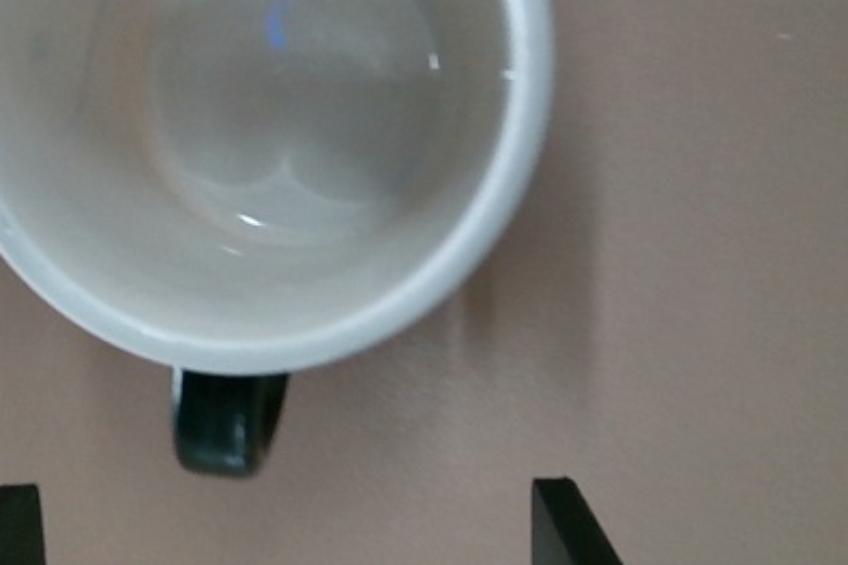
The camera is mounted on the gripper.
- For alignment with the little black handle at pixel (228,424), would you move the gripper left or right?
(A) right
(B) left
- B
